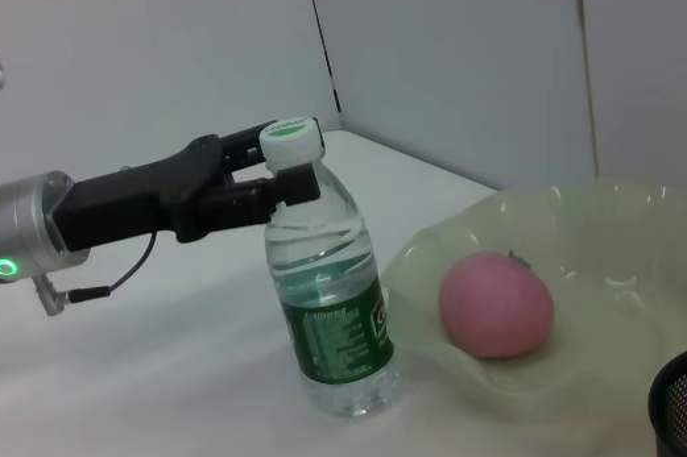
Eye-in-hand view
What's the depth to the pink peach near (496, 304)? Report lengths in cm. 46.1 centimeters
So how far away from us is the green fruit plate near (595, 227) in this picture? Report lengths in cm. 52.7 centimeters
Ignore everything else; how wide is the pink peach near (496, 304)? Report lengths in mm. 65 millimeters
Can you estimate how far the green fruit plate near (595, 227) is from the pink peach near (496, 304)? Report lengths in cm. 11.4 centimeters
